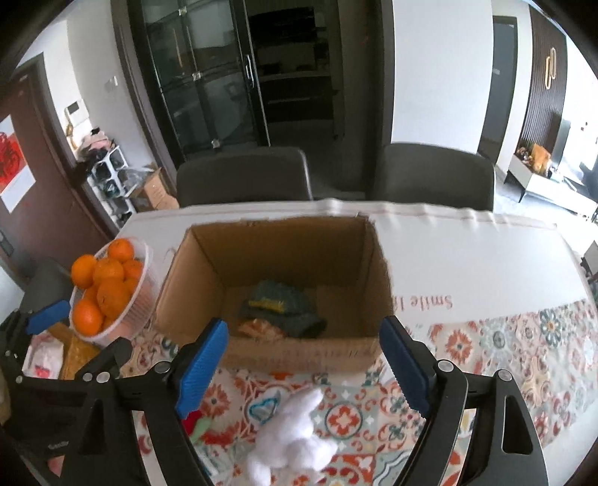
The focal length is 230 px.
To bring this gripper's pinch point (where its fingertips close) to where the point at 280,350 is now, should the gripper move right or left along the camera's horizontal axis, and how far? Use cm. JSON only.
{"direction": "left", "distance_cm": 2.0}

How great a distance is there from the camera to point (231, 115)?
117.5 centimetres

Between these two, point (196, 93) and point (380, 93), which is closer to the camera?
point (380, 93)

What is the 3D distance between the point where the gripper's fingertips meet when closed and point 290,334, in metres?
0.173

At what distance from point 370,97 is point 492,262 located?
1.222 m

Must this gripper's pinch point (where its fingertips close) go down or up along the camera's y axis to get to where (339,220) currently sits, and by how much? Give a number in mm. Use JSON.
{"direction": "up", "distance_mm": 79}

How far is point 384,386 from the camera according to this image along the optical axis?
26.5 cm

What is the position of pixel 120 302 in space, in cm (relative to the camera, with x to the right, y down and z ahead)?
(-29.7, 7.3, 28.4)

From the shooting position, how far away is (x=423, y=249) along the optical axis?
40.4 centimetres

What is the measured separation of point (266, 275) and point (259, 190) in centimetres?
26.9

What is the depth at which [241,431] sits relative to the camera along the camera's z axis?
0.241m

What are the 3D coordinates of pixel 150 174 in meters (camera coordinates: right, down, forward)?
(-1.098, -0.601, 1.317)

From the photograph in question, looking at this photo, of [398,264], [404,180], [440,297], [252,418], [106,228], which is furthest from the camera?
[106,228]

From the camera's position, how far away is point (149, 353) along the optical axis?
32.0 cm

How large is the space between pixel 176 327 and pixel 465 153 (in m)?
0.721

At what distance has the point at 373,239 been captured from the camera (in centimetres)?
24.3

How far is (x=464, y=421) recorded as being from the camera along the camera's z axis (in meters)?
0.203

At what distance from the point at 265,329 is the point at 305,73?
303.2 cm

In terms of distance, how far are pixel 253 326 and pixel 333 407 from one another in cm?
15.3

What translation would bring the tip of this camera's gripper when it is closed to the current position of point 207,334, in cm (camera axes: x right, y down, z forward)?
(-4.5, -0.1, -3.3)

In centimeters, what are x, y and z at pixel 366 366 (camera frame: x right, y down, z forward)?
(7.4, 12.7, 24.0)

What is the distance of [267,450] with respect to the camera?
0.189m

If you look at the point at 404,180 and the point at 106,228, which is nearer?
the point at 404,180

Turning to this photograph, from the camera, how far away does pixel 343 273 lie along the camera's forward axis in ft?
1.100

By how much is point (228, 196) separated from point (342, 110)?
1113mm

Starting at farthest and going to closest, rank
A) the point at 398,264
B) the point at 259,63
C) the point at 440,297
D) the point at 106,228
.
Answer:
the point at 259,63 > the point at 106,228 > the point at 398,264 > the point at 440,297

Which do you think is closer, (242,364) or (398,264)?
(242,364)
